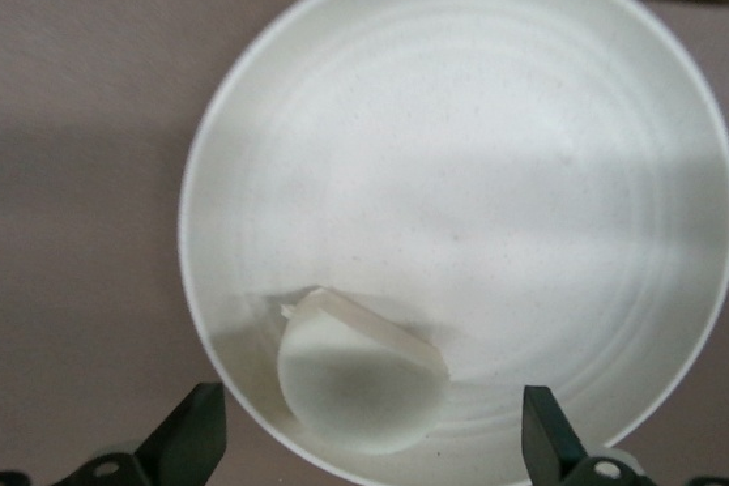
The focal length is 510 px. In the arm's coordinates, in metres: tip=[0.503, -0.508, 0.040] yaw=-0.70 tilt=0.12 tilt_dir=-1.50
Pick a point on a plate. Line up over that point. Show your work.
Plate: at (506, 167)
Where the gripper would land: (371, 378)
Error right in the image ≈ 0.055 m
Error up in the image ≈ 0.076 m
Image right, in the arm's axes = (cos(yaw), sin(yaw)) = (cos(-0.70), sin(-0.70)) = (0.765, -0.644)
Image up, in the arm's axes = (-sin(yaw), cos(yaw)) = (0.644, 0.765)
Move = error right × image right + error up × image up = 0.055 × (0.765, -0.644) + 0.076 × (0.644, 0.765) = (0.091, 0.023) m
Goal = tip + move = (0.503, -0.508) + (0.091, 0.023) = (0.594, -0.485) m
Length of the move = √(0.091² + 0.023²) = 0.094 m
Lined up to begin with (within 0.02 m)? 0.094 ≥ 0.02, so no
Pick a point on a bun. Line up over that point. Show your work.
Bun: at (358, 383)
Where the gripper would land: (371, 378)
Error right in the image ≈ -0.005 m
Error up in the image ≈ -0.002 m
Image right, in the arm's axes = (cos(yaw), sin(yaw)) = (cos(-0.70), sin(-0.70)) = (0.765, -0.644)
Image up, in the arm's axes = (-sin(yaw), cos(yaw)) = (0.644, 0.765)
Move = error right × image right + error up × image up = -0.005 × (0.765, -0.644) + (-0.002) × (0.644, 0.765) = (-0.005, 0.002) m
Goal = tip + move = (0.503, -0.508) + (-0.005, 0.002) = (0.498, -0.506) m
Length of the move = √((-0.005)² + 0.002²) = 0.005 m
Lined up to begin with (within 0.02 m)? 0.005 < 0.02, so yes
